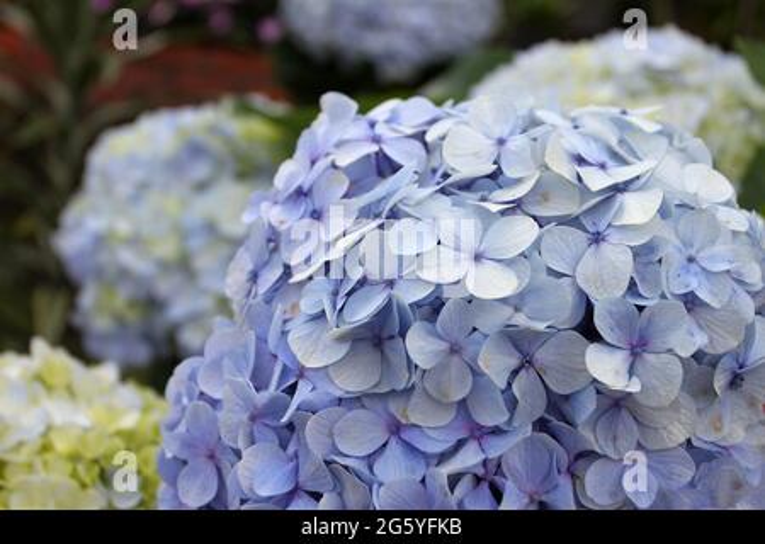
[request] What distance separates pixel (327, 298) from the camera, in centimeters? Round it.
[reply] approximately 71cm
[request] Say the depth of the flower cluster at (160, 228). [centimeters] Round it.
[reply] approximately 115cm
[request] Which lies at the greater depth: the pale blue petal at (317, 344) or the green leaf at (466, 73)?
[reply] the green leaf
[request] distance the green leaf at (466, 73) and the pale blue petal at (317, 344)
[centimeters] Round it.
[reply] approximately 54cm
[request] how far away is the blue petal at (361, 432) from the camera in this shot
[centimeters] Round it.
[reply] approximately 70cm
